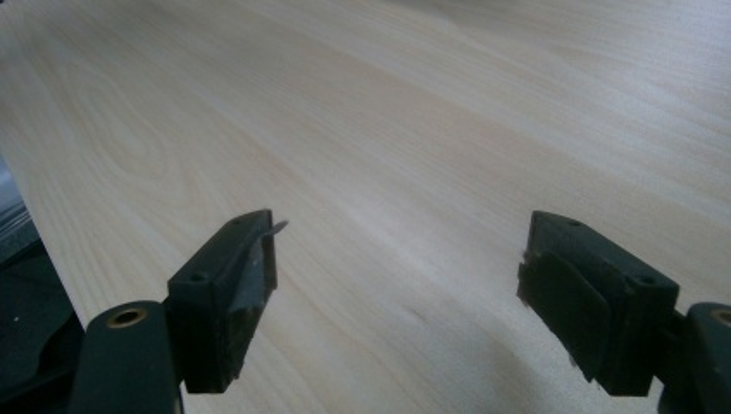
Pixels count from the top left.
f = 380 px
Between the table at (414,130) and point (573,321), the one that comes first in depth is point (573,321).
The camera sees point (183,33) at a depth of 27.9cm.
The distance from the camera to point (469,68) is 20.7cm.
